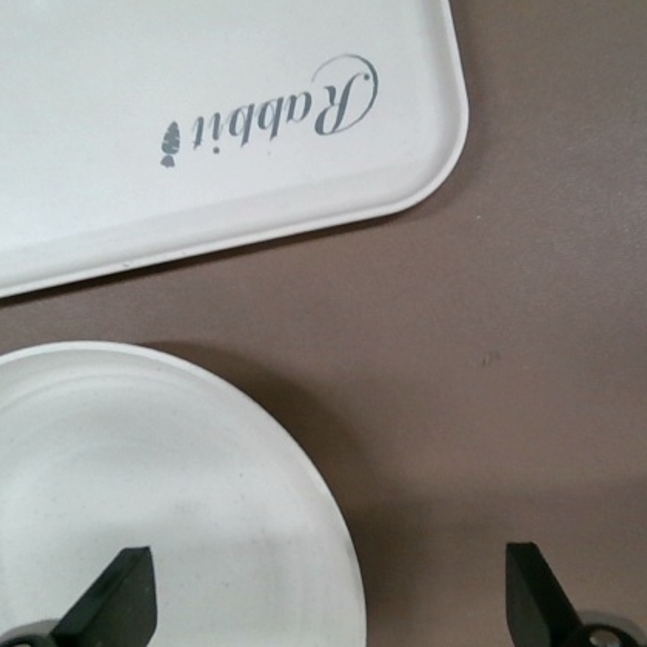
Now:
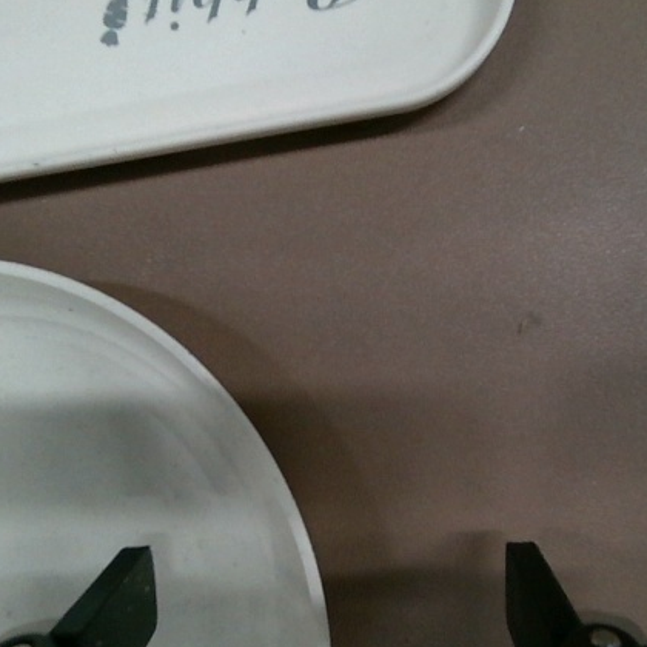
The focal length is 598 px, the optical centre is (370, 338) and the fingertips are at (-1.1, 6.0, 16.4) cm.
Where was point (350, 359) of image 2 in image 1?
[363, 390]
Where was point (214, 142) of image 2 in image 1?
[252, 241]
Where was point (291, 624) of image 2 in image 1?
[324, 559]
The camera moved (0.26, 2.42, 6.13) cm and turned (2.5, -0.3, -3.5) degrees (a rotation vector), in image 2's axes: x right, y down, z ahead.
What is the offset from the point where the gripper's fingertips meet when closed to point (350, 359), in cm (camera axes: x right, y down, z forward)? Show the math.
Match in image 1: (363, 390)
Lens distortion: small
Corrected for the turn = (363, 390) rotated by (-2.5, 0.3, 3.5) degrees = (362, 416)
Parallax in y = 416 − 359 = 57 px
Pixels from centre = 416 − 338 = 78 px
Depth = (focal length × move down − pixels from centre × move ahead) ÷ parallax = (598 × 2.42 − 78 × 6.13) ÷ 57 = (1447.16 − 478.14) ÷ 57 = 969.02 ÷ 57 = 17.0 cm
Right of the camera = (x − centre x) × depth ÷ focal length = (350 − 370) × 17.0 ÷ 598 = -0.6 cm
Down from the camera = (y − centre y) × depth ÷ focal length = (359 − 338) × 17.0 ÷ 598 = 0.6 cm
From the fingertips = (right, down, depth) − fingertips = (-0.6, 0.6, 17.0) − (-1.1, 6.0, 16.4) = (0.5, -5.4, 0.6) cm
Between the fingers? no
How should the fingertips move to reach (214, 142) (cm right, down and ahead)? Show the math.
Match in image 1: (252, 241)
Lens distortion: small
Corrected for the turn = (252, 241) rotated by (-2.5, 0.3, 3.5) degrees = (261, 261)
Parallax in y = 261 − 142 = 119 px
Pixels from centre = 261 − 338 = -77 px
Depth = (focal length × move down − pixels from centre × move ahead) ÷ parallax = (598 × 2.42 − (-77) × 6.13) ÷ 119 = (1447.16 − (-472.01)) ÷ 119 = 1919.17 ÷ 119 = 16.1 cm
Right of the camera = (x − centre x) × depth ÷ focal length = (214 − 370) × 16.1 ÷ 598 = -4.2 cm
Down from the camera = (y − centre y) × depth ÷ focal length = (142 − 338) × 16.1 ÷ 598 = -5.3 cm
From the fingertips = (right, down, depth) − fingertips = (-4.2, -5.3, 16.1) − (-1.1, 6.0, 16.4) = (-3.1, -11.3, -0.3) cm
Between the fingers? no
